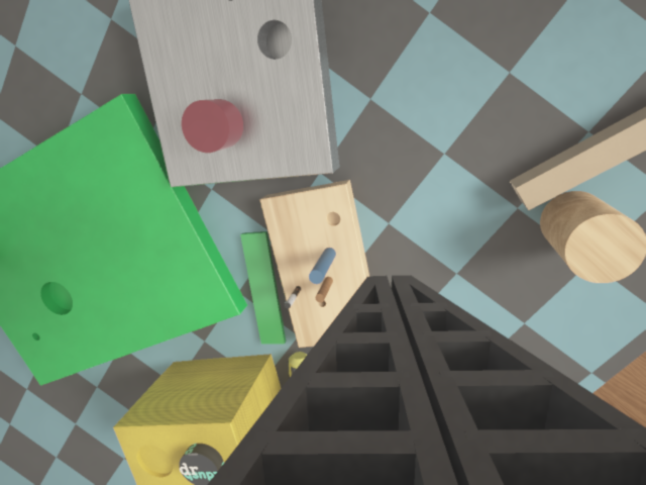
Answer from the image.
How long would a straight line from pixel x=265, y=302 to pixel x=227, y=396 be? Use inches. 2.5 in.
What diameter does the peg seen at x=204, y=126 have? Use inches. 1.1 in.
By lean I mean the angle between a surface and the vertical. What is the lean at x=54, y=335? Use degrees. 90 deg.
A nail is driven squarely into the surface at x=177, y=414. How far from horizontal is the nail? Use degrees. 0 deg.
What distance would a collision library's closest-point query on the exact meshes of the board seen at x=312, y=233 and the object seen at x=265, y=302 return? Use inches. 0.2 in.
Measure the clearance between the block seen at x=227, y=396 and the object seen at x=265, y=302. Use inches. 0.4 in.
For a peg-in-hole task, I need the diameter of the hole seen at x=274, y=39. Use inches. 0.7 in.
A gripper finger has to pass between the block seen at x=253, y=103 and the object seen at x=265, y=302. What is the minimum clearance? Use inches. 1.5 in.
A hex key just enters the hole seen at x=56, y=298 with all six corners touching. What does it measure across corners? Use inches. 1.0 in.
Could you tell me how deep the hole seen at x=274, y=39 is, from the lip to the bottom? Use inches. 0.6 in.
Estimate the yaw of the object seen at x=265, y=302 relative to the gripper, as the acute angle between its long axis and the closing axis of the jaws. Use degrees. 85 deg.
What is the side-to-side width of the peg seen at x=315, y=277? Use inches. 0.3 in.
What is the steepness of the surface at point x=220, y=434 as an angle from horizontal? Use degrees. 0 deg.
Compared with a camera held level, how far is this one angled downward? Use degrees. 68 deg.
